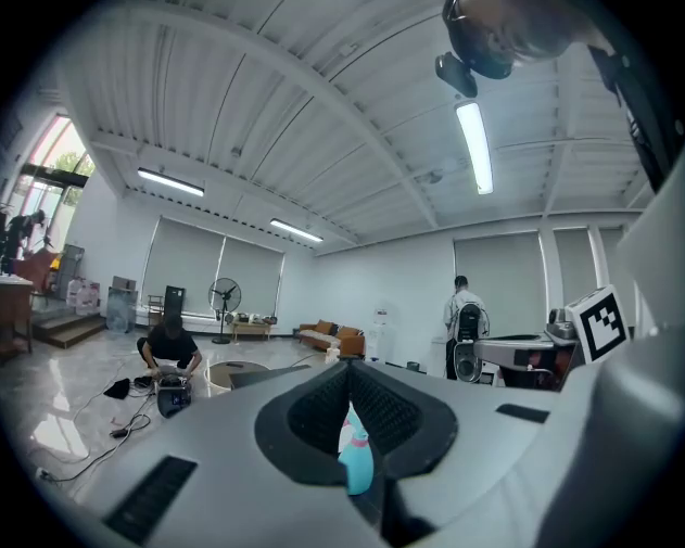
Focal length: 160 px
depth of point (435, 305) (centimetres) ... 260.6
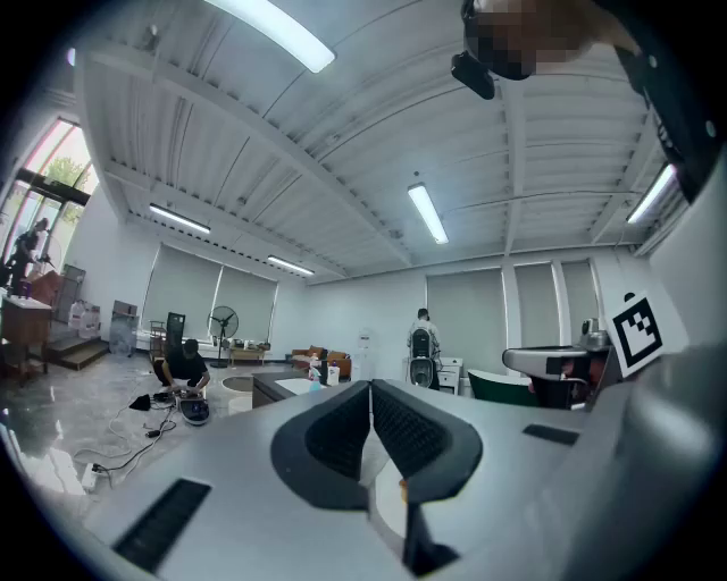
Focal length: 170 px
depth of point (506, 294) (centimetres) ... 262.0
